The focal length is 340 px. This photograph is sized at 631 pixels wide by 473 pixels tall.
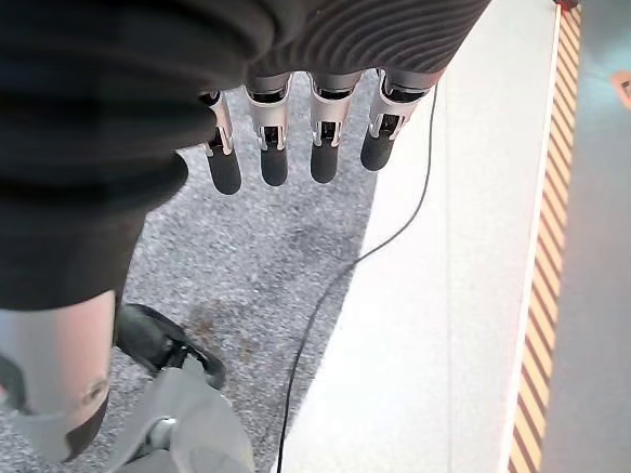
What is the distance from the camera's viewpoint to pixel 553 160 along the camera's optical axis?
0.994 metres

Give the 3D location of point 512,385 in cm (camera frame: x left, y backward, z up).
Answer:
(-41.2, -73.9, -31.5)

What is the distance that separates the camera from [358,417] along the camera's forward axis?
0.614 metres

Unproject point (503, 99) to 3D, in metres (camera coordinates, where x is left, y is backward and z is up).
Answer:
(-0.515, -1.006, 0.375)

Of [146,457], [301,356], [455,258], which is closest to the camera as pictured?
[146,457]

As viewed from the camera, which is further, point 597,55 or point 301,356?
point 597,55

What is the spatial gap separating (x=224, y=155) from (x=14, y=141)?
0.481 feet

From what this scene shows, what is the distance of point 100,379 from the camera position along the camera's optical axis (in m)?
0.096

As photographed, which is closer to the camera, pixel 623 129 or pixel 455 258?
pixel 455 258

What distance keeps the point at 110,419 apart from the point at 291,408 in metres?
0.278

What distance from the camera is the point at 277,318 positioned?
1.973 feet

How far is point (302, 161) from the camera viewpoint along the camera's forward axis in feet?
2.332

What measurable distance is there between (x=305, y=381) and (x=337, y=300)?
0.157 metres

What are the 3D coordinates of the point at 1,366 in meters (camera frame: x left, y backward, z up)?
(0.063, -0.063, -0.026)

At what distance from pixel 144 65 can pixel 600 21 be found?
176.5cm

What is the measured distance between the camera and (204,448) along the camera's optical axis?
0.209 meters

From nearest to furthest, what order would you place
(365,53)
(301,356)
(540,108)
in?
(365,53) → (301,356) → (540,108)

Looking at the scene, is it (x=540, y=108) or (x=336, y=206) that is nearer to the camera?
(x=336, y=206)

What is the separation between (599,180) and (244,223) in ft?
3.337

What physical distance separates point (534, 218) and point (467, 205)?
0.197 meters

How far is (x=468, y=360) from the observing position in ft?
2.371

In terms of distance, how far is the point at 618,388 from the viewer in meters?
0.835

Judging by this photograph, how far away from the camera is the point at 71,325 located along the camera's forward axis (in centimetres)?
6.0
